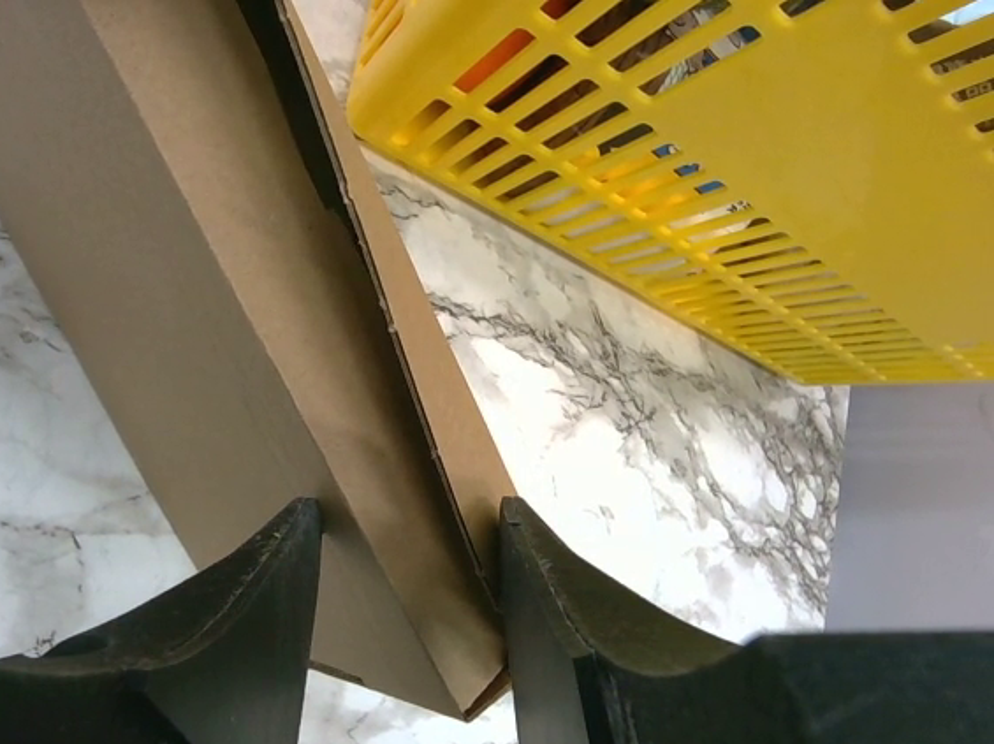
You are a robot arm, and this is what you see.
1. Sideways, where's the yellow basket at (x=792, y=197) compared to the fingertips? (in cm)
right: 14.5
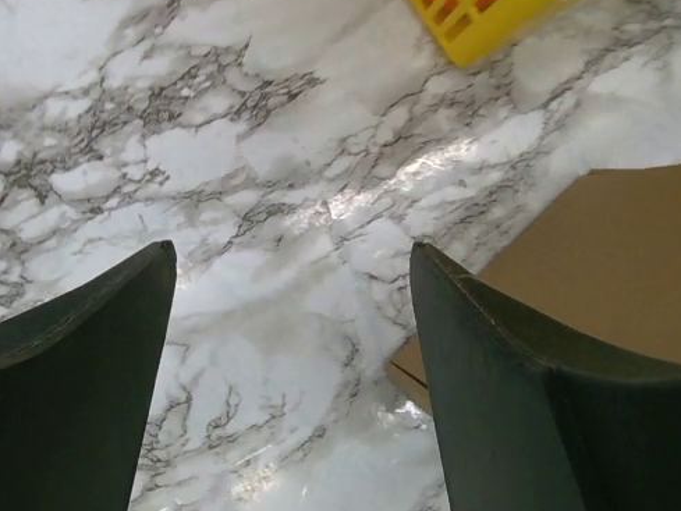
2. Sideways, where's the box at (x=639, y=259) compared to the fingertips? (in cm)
right: 16.4
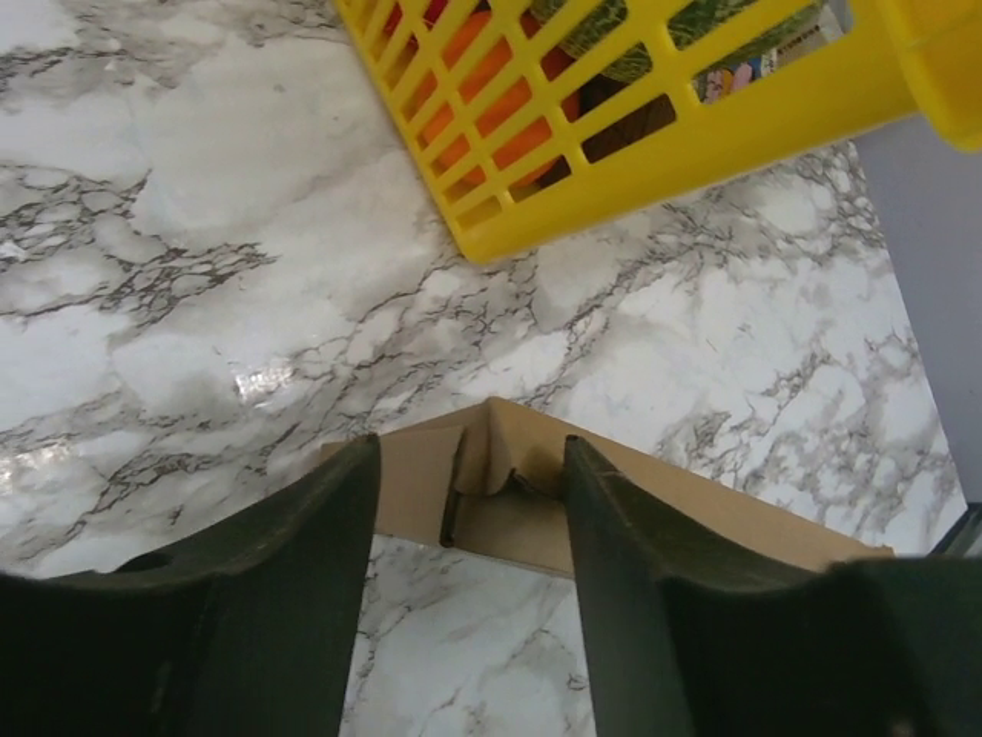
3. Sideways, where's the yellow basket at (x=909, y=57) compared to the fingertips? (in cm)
right: 8.4
